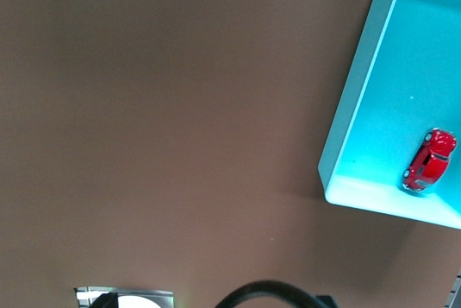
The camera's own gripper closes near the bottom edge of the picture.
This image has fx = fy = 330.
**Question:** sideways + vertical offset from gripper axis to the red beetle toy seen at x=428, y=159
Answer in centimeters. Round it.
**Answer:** right: 29 / up: 5

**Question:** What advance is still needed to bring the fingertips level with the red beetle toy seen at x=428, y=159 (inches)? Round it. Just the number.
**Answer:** 13

